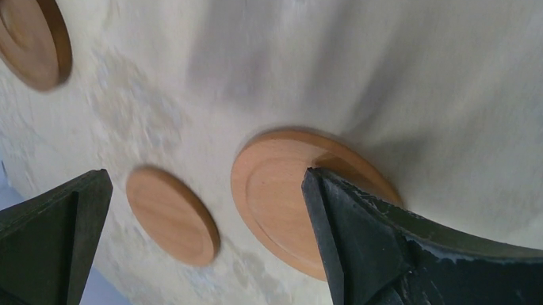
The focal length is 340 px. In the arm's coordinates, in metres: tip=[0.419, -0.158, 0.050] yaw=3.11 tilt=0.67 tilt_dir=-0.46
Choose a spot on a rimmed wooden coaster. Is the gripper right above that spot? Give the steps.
Rimmed wooden coaster: at (15, 7)
Going straight down, the gripper lands at: (249, 140)
Gap right in the picture: about -0.190 m
Gap up in the picture: about 0.038 m
Picture right, in the arm's axes = (cos(yaw), sin(yaw)) = (cos(3.11), sin(3.11)) = (-1.000, 0.032)
Picture up, in the arm's axes = (-sin(yaw), cos(yaw)) = (-0.032, -1.000)
Move = gap right * picture right + gap up * picture up = -0.190 * (-1.000, 0.032) + 0.038 * (-0.032, -1.000) = (0.189, -0.044) m
Target = tip + move = (0.419, -0.158) + (0.189, -0.044) = (0.608, -0.202) m
Distance to move = sqrt(0.189^2 + (-0.044)^2) = 0.194 m
Lined up (within 0.02 m)? 0.194 >= 0.02, so no
